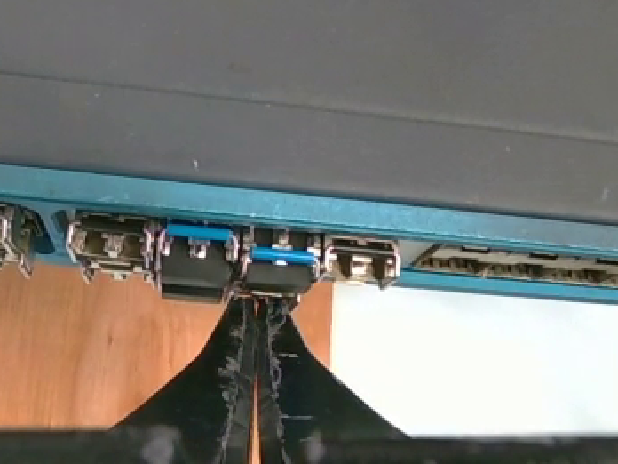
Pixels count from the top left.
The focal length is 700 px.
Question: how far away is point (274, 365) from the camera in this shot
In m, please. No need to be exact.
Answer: Estimated at 0.10 m.

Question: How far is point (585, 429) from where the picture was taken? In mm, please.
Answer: Maybe 451 mm.

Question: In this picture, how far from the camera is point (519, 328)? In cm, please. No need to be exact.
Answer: About 46 cm.

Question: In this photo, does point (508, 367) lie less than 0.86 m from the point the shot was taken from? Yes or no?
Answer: yes

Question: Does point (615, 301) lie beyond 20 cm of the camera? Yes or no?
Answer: no

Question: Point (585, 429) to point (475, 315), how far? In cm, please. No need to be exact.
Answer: Just about 10 cm.

